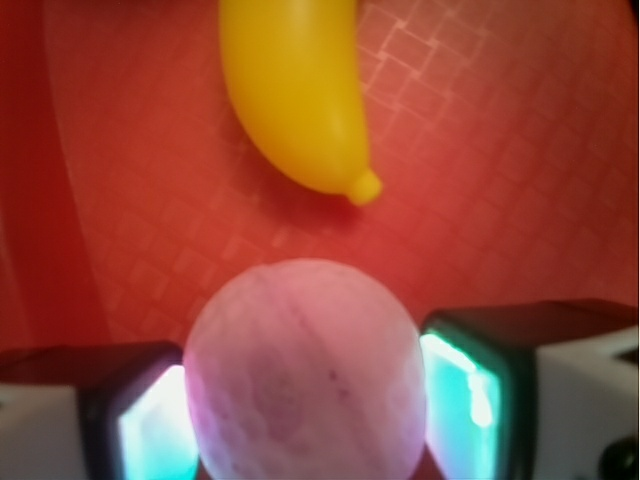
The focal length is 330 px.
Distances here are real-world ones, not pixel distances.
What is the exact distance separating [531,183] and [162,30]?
3.86 inches

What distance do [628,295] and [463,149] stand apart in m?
0.06

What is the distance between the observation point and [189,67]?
0.08 m

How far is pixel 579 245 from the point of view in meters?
0.07

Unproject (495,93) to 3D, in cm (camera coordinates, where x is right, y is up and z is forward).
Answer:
(4.5, 3.6, 7.4)

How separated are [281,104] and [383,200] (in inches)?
1.34

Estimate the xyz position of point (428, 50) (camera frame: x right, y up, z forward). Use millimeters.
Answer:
(29, 46, 75)

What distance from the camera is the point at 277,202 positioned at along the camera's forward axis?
0.260 feet

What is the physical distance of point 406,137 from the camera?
0.08 m

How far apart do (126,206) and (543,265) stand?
0.340 ft

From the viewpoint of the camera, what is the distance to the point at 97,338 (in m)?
0.08

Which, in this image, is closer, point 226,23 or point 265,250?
point 226,23

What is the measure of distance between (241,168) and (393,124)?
38 millimetres

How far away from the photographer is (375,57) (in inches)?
3.00

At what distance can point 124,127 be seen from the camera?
0.268 ft

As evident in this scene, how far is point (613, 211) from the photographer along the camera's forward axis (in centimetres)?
7.3

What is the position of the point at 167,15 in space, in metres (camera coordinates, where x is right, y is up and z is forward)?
(-0.035, 0.058, 0.079)

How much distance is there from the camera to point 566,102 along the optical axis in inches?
2.88

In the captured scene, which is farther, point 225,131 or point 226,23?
point 225,131

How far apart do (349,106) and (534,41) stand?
0.06 m
